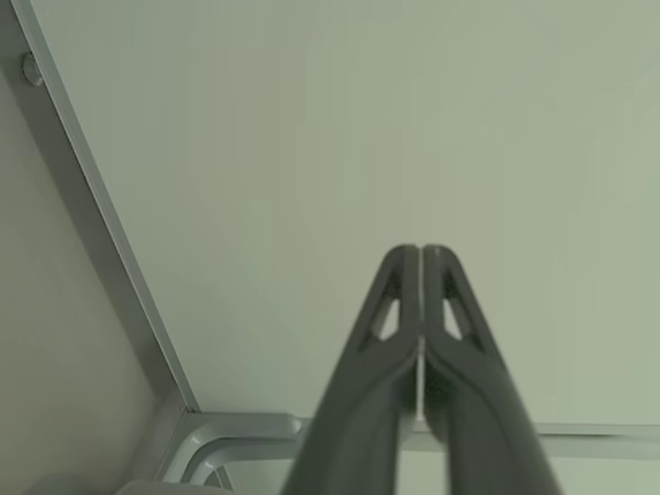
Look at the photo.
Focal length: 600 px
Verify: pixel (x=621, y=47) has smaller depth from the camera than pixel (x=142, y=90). Yes
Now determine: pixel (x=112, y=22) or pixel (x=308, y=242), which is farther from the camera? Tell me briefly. Between pixel (x=112, y=22) and pixel (x=308, y=242), the one lying at greater depth is pixel (x=308, y=242).
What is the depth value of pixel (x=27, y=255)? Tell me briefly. In this image, the depth of pixel (x=27, y=255) is roughly 0.719 m.
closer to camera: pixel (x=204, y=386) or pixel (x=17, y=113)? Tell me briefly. From the camera's viewpoint, the closer of pixel (x=204, y=386) and pixel (x=17, y=113) is pixel (x=17, y=113).
